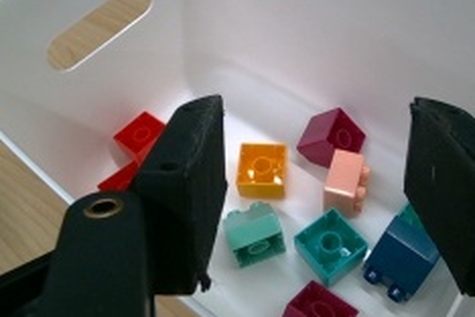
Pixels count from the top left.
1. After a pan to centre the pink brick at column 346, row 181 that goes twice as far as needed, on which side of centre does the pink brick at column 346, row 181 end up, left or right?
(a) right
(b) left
b
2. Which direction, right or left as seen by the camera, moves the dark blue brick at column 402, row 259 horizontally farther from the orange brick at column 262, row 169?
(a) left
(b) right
b
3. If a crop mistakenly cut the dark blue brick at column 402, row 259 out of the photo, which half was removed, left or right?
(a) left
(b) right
b
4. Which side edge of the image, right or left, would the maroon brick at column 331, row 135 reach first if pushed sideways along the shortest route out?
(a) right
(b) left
a
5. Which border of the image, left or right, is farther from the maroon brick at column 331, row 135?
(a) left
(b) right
a
